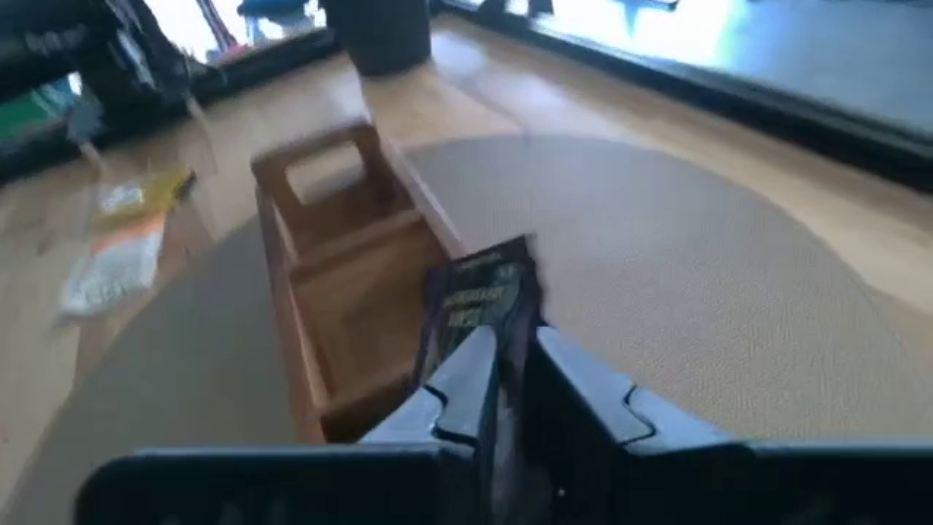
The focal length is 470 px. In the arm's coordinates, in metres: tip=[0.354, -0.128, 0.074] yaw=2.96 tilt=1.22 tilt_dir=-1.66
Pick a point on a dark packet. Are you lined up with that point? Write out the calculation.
Dark packet: at (484, 286)
Where the gripper would land, going straight down: (521, 343)
Error right in the picture ≈ -0.008 m
Error up in the picture ≈ 0.014 m
Picture right, in the arm's axes = (cos(yaw), sin(yaw)) = (cos(2.96), sin(2.96)) = (-0.984, 0.181)
Picture up, in the arm's axes = (-sin(yaw), cos(yaw)) = (-0.181, -0.984)
Move = error right × picture right + error up × picture up = -0.008 × (-0.984, 0.181) + 0.014 × (-0.181, -0.984) = (0.005, -0.015) m
Goal = tip + move = (0.354, -0.128) + (0.005, -0.015) = (0.359, -0.143) m
Length of the move = √(0.005² + (-0.015)²) = 0.016 m
Lined up (within 0.02 m)? 0.016 < 0.02, so yes
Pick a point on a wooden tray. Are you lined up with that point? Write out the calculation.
Wooden tray: at (354, 241)
Where the gripper would land, going straight down: (521, 343)
Error right in the picture ≈ -0.074 m
Error up in the picture ≈ 0.093 m
Picture right, in the arm's axes = (cos(yaw), sin(yaw)) = (cos(2.96), sin(2.96)) = (-0.984, 0.181)
Picture up, in the arm's axes = (-sin(yaw), cos(yaw)) = (-0.181, -0.984)
Move = error right × picture right + error up × picture up = -0.074 × (-0.984, 0.181) + 0.093 × (-0.181, -0.984) = (0.056, -0.105) m
Goal = tip + move = (0.354, -0.128) + (0.056, -0.105) = (0.410, -0.233) m
Length of the move = √(0.056² + (-0.105)²) = 0.119 m
Lined up (within 0.02 m)? 0.119 ≥ 0.02, so no
